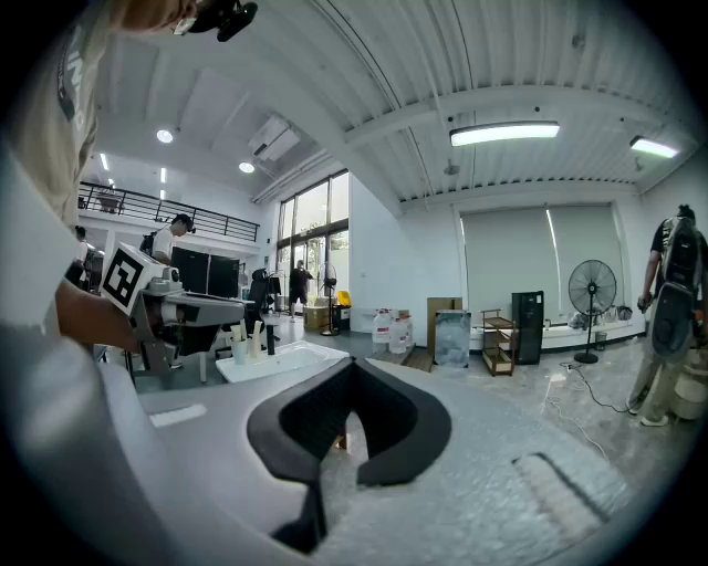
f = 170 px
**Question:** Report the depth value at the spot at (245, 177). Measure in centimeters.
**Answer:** About 526.5 centimeters.

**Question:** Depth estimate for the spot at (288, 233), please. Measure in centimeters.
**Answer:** About 571.4 centimeters.

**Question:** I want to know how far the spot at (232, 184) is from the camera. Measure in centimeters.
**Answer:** About 523.1 centimeters.

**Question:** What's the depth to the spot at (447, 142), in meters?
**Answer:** About 1.522 meters.

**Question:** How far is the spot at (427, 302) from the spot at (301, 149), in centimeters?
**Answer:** About 560.0 centimeters.

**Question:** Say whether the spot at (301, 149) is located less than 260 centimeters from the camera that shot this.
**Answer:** No.

